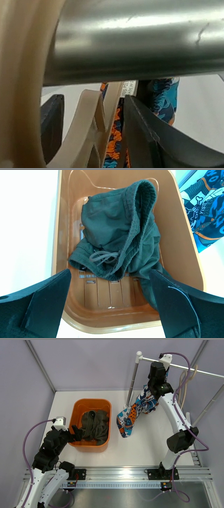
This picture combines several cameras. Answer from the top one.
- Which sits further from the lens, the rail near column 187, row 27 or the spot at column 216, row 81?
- the spot at column 216, row 81
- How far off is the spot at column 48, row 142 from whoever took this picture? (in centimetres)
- 10.1 centimetres
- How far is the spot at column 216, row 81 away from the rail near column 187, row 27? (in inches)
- 22.2 inches
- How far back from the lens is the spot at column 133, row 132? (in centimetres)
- 11.3 centimetres
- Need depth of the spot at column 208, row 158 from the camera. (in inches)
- 2.7 inches
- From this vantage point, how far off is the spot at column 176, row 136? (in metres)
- 0.092 metres
